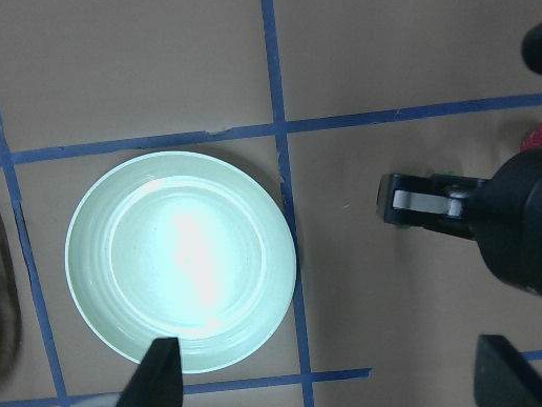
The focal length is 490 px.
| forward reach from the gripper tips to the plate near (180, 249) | 27.3cm |
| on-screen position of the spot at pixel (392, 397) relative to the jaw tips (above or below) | below |
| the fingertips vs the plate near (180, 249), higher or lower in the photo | lower |
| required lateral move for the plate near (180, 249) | left |
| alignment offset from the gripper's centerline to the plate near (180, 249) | 11.7cm left and 3.6cm down |
